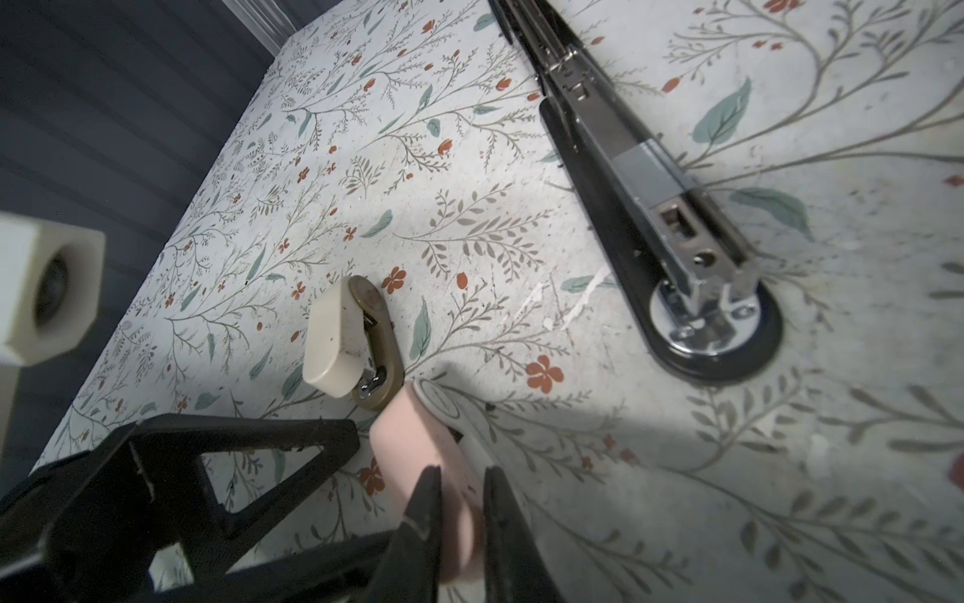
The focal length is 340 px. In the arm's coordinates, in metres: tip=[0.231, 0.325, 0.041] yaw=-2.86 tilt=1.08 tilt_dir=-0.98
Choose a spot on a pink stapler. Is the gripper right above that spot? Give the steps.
Pink stapler: at (417, 433)
Spot straight below the gripper: (469, 487)
Offset right in the picture ≈ -0.017 m
Offset up in the picture ≈ 0.015 m
Picture right, in the arm's axes = (cos(yaw), sin(yaw)) = (cos(-2.86), sin(-2.86)) = (-0.961, -0.278)
Picture up, in the arm's axes = (-sin(yaw), cos(yaw)) = (0.278, -0.961)
Move = offset right · picture right + offset up · picture up = -0.017 · (-0.961, -0.278) + 0.015 · (0.278, -0.961) = (0.021, -0.010) m
Target = tip + move = (0.231, 0.325) + (0.021, -0.010) = (0.252, 0.315) m
Length of the move = √(0.021² + (-0.010)²) = 0.023 m
Lined up (within 0.02 m)? 0.023 ≥ 0.02, so no
